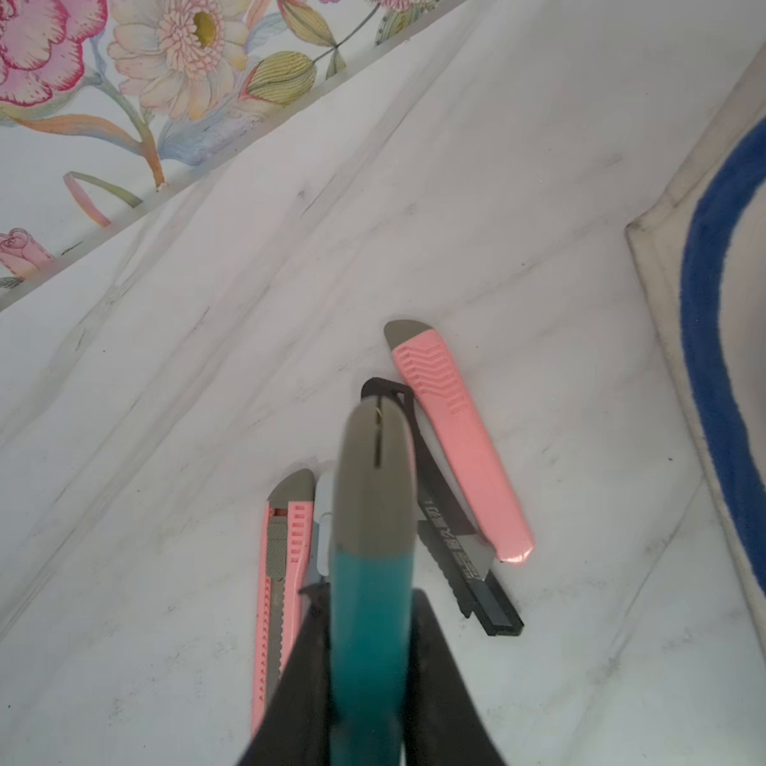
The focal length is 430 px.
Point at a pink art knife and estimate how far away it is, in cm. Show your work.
Location: (426, 365)
Edge pixels: (443, 448), (484, 427)
Size in pixels = sqrt((484 - 443)^2 + (448 - 427)^2) = 46 px
True size ≈ 2.8 cm
Distance = focal length * true size / size in pixels = 430 * 2.8 / 46 = 26.2 cm
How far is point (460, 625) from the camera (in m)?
0.249
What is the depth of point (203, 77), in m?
0.369
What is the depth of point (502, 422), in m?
0.270
